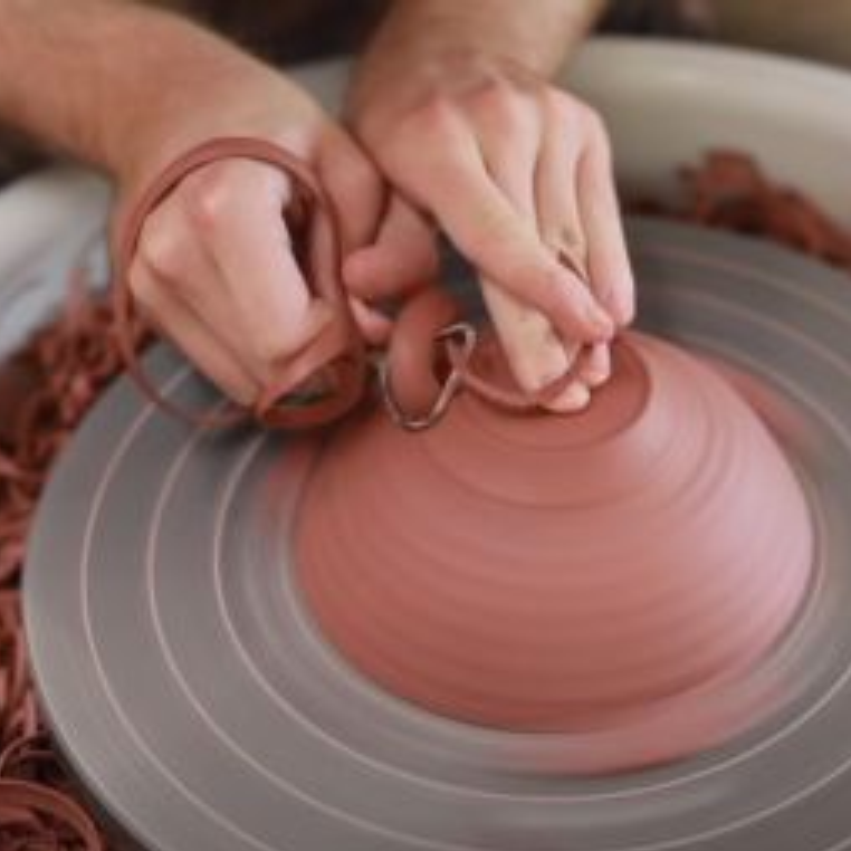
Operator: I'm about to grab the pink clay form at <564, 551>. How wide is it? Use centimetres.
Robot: 15.5 cm
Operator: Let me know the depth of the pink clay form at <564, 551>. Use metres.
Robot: 0.793 m
